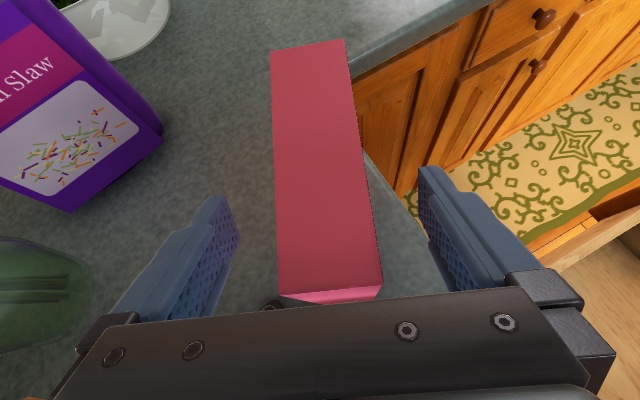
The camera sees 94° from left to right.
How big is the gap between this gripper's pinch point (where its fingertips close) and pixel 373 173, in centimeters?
17.5

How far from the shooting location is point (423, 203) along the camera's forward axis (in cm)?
13.7

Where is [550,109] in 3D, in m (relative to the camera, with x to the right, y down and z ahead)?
(0.853, -0.335, 1.111)

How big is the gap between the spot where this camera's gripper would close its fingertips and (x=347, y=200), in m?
0.031

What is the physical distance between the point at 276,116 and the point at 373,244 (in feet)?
0.250

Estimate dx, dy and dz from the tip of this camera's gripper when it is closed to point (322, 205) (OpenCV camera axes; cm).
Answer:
(0.0, 0.0, -2.9)

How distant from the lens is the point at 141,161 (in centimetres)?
36.4

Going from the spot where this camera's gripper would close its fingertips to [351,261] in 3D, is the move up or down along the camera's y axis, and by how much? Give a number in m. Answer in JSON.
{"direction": "down", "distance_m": 0.021}

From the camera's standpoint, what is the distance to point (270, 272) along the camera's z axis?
0.968 ft

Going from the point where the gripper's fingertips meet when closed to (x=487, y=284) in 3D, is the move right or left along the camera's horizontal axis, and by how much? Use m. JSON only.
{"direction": "right", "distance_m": 0.042}

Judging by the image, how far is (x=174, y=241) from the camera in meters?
0.118

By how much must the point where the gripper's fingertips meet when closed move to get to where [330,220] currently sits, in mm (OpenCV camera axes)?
(3, 6, -32)

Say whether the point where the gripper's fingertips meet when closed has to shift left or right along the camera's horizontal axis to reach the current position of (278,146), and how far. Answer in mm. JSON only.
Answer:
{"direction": "left", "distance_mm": 20}

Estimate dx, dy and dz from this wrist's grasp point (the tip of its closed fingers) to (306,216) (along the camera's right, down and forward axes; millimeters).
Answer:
(-7, 4, -29)

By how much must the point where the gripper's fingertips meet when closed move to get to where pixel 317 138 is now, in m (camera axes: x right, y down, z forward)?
(-0.003, -0.031, -0.017)

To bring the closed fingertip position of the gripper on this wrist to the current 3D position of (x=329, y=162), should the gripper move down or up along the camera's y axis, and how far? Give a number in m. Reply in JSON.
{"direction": "up", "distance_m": 0.019}

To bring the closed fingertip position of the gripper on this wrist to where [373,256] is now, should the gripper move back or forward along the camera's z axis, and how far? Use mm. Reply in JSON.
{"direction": "back", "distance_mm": 39}

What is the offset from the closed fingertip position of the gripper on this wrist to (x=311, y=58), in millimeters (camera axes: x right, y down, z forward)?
(-6, -75, 0)

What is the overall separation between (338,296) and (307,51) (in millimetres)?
127

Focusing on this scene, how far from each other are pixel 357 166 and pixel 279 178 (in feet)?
0.113
